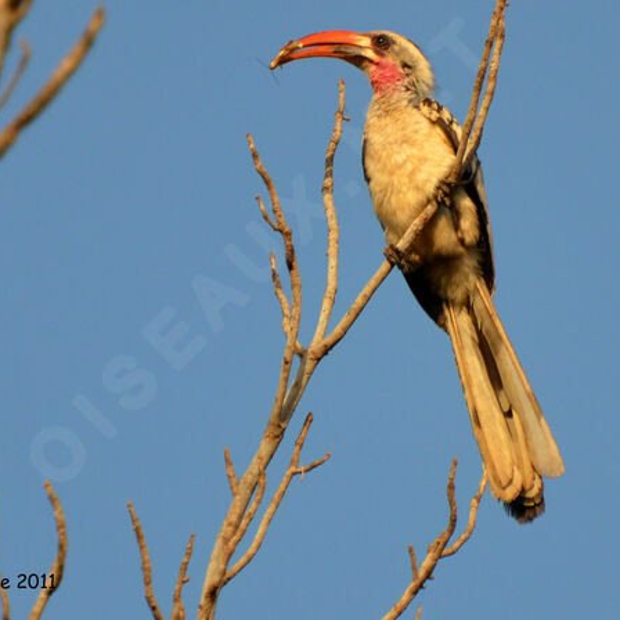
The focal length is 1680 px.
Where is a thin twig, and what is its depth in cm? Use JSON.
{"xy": [331, 216], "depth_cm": 99.2}
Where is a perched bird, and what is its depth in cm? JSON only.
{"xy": [444, 252], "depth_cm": 130.2}
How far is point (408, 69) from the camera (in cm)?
141.1
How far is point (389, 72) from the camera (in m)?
1.410
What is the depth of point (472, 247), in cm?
130.3
